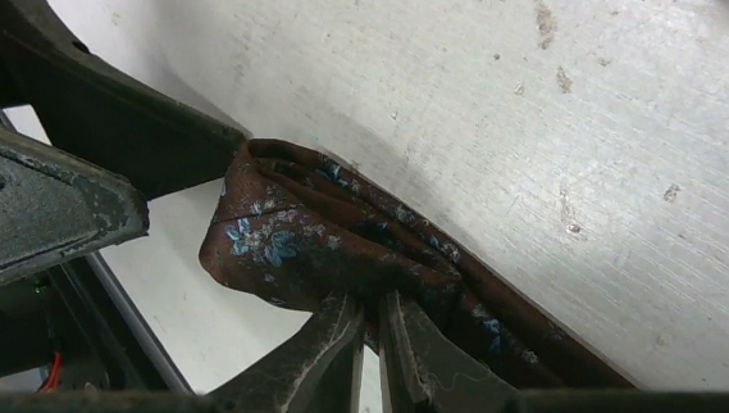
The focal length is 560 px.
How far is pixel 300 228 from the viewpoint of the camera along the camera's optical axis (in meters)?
0.14

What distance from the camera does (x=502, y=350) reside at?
0.13 m

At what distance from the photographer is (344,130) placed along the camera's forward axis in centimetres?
17.5

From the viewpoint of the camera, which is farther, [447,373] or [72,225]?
[72,225]

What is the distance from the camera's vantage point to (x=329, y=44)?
0.18 meters

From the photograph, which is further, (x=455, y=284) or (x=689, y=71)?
(x=455, y=284)

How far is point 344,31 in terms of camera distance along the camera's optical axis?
171 millimetres

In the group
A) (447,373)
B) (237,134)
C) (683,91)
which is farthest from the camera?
(237,134)

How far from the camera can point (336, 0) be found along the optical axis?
0.17m

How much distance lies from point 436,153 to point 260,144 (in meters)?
0.05

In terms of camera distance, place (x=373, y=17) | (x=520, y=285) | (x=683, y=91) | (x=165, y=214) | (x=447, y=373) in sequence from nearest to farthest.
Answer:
(x=447, y=373)
(x=683, y=91)
(x=520, y=285)
(x=373, y=17)
(x=165, y=214)

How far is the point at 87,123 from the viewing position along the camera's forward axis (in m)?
0.21

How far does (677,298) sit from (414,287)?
0.06 metres

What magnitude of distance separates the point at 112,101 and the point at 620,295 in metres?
0.18

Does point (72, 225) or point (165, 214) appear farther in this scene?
point (165, 214)

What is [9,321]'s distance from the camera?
35.4cm

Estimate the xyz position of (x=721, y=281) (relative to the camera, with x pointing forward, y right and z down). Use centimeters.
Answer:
(10.4, 6.9, 1.4)

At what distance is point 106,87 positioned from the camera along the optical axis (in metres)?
0.21

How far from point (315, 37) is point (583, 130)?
0.312ft

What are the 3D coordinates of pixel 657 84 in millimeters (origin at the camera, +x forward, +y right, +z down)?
(109, 58, -24)

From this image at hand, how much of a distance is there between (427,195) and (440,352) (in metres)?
0.07

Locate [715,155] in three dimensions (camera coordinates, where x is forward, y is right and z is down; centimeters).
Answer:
(10.3, 6.6, -1.0)

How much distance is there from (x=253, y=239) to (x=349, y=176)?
3.7cm
